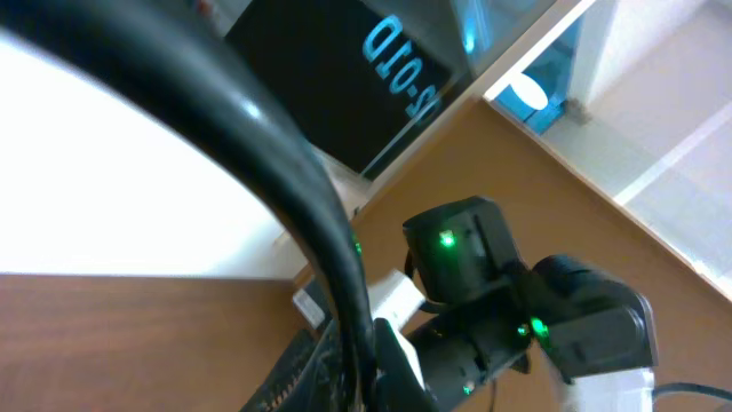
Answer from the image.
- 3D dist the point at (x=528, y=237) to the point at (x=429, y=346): 76.4 centimetres
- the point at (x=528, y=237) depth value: 91.9 centimetres
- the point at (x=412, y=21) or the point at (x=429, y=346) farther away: the point at (x=412, y=21)
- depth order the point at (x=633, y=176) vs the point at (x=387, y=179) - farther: the point at (x=633, y=176)
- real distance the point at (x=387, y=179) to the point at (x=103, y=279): 74.7 centimetres
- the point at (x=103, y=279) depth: 66.2 centimetres
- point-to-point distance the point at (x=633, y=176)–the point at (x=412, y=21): 163.2 centimetres
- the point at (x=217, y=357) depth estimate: 72.7 centimetres
